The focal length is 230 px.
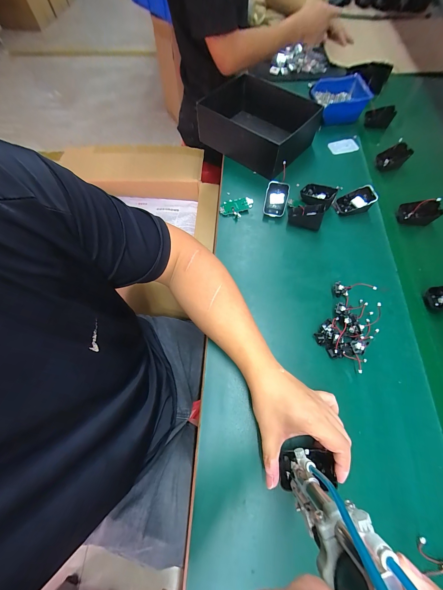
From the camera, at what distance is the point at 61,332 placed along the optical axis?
9.82 inches

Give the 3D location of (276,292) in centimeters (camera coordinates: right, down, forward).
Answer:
(10.1, -0.4, 42.2)

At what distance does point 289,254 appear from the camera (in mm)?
449

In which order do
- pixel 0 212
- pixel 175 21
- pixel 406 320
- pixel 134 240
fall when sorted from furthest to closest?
pixel 175 21, pixel 406 320, pixel 134 240, pixel 0 212

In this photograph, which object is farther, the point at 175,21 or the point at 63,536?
the point at 175,21

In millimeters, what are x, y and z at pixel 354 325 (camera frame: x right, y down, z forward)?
(218, 50, 375)

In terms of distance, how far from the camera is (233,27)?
1.694ft

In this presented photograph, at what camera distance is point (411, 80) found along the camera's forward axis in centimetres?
71.1

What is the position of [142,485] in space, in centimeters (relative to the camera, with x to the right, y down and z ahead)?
(-13.6, 33.0, 39.5)

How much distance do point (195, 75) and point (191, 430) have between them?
0.904 meters

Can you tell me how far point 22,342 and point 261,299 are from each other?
33.3cm

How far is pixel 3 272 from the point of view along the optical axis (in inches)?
7.60

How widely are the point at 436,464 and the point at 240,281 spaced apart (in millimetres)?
382

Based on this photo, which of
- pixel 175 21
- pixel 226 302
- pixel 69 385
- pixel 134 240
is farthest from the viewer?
pixel 175 21

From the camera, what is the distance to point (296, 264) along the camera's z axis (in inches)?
17.36

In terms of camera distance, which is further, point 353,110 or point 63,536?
point 353,110

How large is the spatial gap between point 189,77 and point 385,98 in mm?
630

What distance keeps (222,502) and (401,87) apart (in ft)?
3.823

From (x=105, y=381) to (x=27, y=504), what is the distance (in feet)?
0.435

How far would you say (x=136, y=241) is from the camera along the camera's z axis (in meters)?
0.302

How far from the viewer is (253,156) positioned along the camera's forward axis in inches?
20.60

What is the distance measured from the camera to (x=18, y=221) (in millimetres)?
196

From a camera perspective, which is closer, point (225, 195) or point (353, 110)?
point (225, 195)
